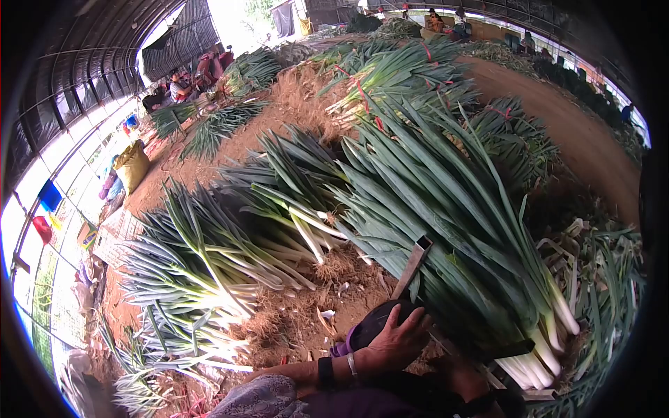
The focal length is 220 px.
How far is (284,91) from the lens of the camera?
2.176 metres

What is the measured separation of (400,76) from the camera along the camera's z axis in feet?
3.505

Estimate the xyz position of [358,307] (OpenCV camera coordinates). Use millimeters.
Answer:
(112, 403, 759)

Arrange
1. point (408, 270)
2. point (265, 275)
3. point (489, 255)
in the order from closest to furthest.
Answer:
point (489, 255), point (408, 270), point (265, 275)

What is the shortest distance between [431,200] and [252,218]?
85.6cm

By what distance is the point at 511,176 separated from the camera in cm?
73.9

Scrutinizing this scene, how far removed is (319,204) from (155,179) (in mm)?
2406

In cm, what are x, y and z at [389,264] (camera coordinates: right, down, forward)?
(17.5, 17.9, 59.8)

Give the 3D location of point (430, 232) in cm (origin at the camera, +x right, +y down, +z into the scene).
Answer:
(19.2, 5.6, 37.5)

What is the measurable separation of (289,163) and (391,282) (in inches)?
27.92

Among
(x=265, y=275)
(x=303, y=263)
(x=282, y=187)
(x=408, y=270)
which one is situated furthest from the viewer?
(x=282, y=187)

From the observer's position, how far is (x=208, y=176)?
5.282 ft

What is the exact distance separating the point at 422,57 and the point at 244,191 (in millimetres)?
1305

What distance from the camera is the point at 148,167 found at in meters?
2.340

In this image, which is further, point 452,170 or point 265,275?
point 265,275

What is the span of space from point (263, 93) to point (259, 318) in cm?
289.3

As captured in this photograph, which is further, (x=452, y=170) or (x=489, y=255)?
(x=452, y=170)

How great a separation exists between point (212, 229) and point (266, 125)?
1443 mm

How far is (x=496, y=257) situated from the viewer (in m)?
0.267

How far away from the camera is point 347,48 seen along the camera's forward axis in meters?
1.809

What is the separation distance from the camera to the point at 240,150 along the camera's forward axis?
173.2 cm

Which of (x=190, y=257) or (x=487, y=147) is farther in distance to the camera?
(x=487, y=147)

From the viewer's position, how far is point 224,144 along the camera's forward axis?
1923mm
